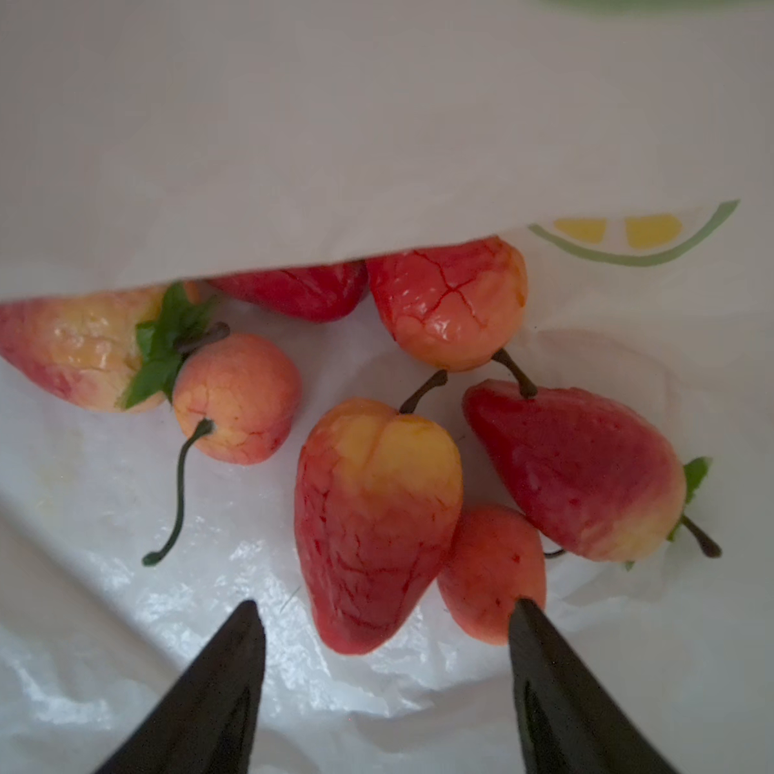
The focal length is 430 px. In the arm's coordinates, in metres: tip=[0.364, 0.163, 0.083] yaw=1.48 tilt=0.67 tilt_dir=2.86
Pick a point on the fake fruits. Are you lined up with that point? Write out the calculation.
Fake fruits: at (377, 516)
Going straight down, the gripper lands at: (368, 593)
Offset right in the picture: about 0.001 m
Offset up in the picture: about 0.019 m
Picture right, in the arm's axes = (cos(yaw), sin(yaw)) = (cos(1.48), sin(1.48)) = (0.091, 0.996)
Picture up, in the arm's axes = (-sin(yaw), cos(yaw)) = (-0.996, 0.091)
Move = offset right * picture right + offset up * picture up = 0.001 * (0.091, 0.996) + 0.019 * (-0.996, 0.091) = (-0.019, 0.003) m
Goal = tip + move = (0.364, 0.163) + (-0.019, 0.003) = (0.345, 0.166) m
Length of the move = sqrt((-0.019)^2 + 0.003^2) = 0.019 m
Lined up (within 0.02 m)? 0.019 < 0.02, so yes
